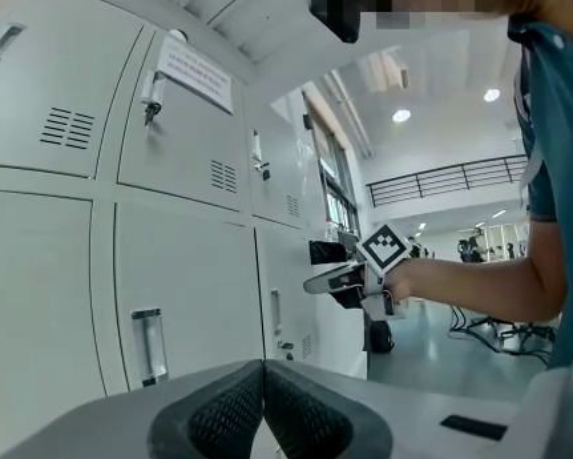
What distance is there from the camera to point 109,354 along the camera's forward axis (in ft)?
0.538

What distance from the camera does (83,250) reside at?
0.175 meters

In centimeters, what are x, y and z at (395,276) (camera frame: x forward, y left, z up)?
(29.5, -17.4, -6.9)

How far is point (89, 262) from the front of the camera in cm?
17.8

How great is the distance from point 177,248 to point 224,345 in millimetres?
199

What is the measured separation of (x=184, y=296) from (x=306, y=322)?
0.438 meters

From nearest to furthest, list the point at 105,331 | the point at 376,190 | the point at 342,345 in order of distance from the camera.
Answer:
the point at 105,331 → the point at 342,345 → the point at 376,190

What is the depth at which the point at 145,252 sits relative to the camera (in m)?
0.246

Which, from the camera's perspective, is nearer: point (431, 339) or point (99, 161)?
point (99, 161)

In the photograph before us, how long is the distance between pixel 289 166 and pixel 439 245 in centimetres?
658.2

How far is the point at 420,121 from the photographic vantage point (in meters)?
5.388

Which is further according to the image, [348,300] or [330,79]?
[330,79]

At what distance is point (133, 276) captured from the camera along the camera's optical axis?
0.730 feet

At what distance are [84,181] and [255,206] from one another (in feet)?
1.181

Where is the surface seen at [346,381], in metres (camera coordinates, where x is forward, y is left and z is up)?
(0.073, -0.029, -0.066)

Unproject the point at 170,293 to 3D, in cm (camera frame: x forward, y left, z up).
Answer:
(26.3, 17.6, -9.4)

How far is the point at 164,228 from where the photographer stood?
28.1 cm

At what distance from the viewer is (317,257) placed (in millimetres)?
751

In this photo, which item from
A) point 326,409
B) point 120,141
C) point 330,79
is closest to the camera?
point 326,409

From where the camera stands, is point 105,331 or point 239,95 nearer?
point 105,331

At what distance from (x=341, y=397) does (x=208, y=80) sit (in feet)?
2.076

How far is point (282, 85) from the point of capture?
157.9 cm

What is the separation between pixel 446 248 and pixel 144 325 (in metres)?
7.092
